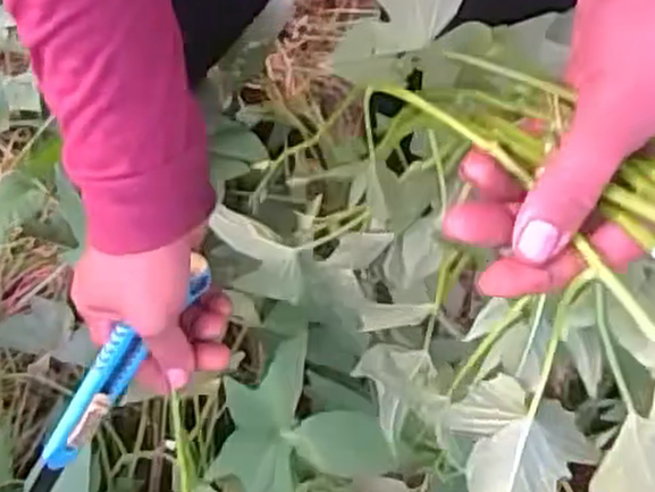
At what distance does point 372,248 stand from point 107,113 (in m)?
0.227

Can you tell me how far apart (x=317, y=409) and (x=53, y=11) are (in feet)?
1.118

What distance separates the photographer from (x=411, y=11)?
0.447 meters

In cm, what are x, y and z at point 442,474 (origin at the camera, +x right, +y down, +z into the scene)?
(7.6, 15.5, 60.4)

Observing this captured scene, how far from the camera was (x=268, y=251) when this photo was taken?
0.549m

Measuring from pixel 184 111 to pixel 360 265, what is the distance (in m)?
0.184

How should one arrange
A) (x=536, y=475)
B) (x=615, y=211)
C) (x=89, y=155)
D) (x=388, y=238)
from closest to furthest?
(x=615, y=211)
(x=536, y=475)
(x=89, y=155)
(x=388, y=238)

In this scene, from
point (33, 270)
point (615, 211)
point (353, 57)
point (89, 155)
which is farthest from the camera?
point (33, 270)

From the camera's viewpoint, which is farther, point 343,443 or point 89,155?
point 343,443

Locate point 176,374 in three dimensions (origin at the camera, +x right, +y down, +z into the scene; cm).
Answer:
(-9.0, 7.6, 50.5)

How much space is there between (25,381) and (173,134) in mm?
384

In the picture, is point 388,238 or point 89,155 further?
point 388,238

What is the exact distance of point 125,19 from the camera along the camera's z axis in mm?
403

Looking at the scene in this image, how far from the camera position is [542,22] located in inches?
19.39

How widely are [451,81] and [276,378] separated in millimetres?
237

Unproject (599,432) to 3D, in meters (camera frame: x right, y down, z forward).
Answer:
(0.119, 0.083, 0.404)

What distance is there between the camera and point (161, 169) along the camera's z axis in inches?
16.76

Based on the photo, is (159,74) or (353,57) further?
(353,57)

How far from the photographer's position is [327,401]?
616mm

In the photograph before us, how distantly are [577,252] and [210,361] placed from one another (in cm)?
23.6

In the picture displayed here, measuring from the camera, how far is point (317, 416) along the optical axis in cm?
59.6

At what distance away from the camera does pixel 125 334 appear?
479 millimetres

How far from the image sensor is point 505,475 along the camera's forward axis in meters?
0.381
